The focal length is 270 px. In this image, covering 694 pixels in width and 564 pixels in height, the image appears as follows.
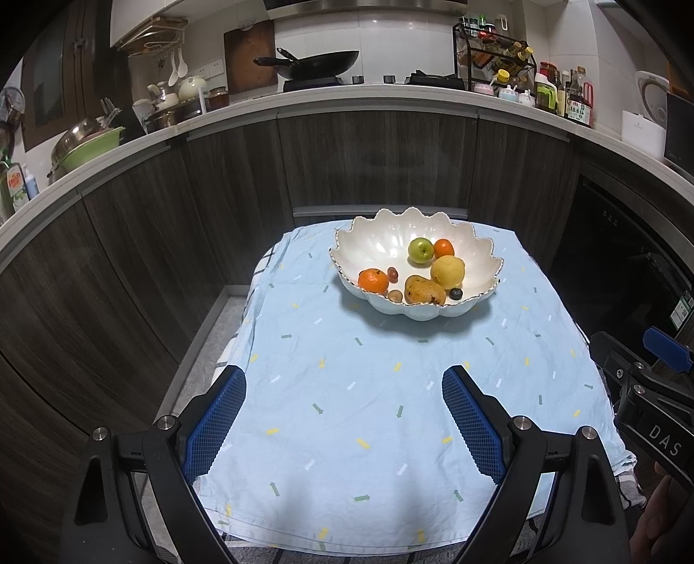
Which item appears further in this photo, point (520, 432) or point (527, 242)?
point (527, 242)

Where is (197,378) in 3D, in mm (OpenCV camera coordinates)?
(-548, 308, 857)

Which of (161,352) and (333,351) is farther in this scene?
(161,352)

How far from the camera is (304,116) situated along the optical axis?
0.64m

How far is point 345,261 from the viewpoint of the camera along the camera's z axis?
0.44 m

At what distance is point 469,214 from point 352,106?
50.3 cm

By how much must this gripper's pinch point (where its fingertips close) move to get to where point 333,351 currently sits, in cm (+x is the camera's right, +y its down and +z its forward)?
(-1.4, 4.0, 22.3)

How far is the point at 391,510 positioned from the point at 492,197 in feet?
2.86

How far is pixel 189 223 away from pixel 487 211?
1.05m

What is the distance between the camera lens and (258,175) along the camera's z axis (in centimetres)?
77.6

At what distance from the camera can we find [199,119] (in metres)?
0.62

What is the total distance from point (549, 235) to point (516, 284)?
0.60m

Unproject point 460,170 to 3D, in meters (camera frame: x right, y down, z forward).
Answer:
(0.355, -0.382, 0.698)

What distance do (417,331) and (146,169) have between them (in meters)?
0.84

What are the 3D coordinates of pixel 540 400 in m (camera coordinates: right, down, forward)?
(0.254, 0.136, 0.258)

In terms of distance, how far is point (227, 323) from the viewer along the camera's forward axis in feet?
3.48

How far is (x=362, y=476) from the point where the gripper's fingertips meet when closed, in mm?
177

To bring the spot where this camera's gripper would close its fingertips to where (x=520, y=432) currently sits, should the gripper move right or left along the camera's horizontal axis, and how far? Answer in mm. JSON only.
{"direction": "right", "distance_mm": 55}

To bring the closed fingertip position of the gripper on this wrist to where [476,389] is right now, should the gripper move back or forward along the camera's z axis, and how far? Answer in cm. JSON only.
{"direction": "back", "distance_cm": 4.4}

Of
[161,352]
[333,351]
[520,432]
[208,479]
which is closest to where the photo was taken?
[520,432]

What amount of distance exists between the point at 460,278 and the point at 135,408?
89.2 centimetres

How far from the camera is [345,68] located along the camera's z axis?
0.73 meters

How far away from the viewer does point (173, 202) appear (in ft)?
2.40

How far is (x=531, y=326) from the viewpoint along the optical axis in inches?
13.77

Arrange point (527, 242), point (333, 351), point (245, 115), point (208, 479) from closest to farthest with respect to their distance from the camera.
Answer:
point (208, 479), point (333, 351), point (245, 115), point (527, 242)

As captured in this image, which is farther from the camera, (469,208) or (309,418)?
(469,208)

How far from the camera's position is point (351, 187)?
78.7 centimetres
